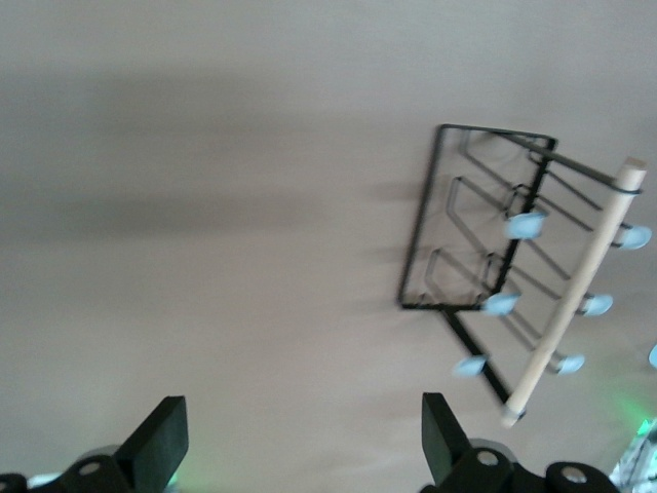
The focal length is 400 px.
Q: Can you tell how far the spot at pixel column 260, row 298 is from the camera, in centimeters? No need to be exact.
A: Roughly 47 cm.
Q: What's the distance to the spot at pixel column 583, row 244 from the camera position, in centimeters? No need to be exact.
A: I'd say 50 cm.
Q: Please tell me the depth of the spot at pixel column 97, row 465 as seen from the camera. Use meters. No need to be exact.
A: Somewhere near 0.10 m.
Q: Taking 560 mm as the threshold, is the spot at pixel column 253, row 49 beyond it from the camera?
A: No
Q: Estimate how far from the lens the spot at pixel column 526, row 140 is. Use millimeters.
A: Maybe 424 mm.
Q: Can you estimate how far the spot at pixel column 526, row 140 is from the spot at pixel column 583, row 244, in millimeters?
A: About 177 mm apart.
